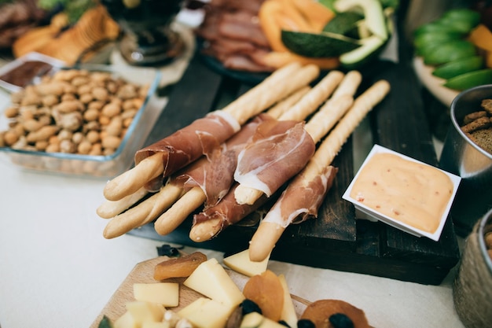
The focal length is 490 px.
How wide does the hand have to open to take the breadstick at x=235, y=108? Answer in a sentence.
Measured across, the breadstick at x=235, y=108 comes to 1.8 cm.

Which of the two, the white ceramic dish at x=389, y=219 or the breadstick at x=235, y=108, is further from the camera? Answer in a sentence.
Of the white ceramic dish at x=389, y=219 and the breadstick at x=235, y=108, the one sitting further away is the breadstick.

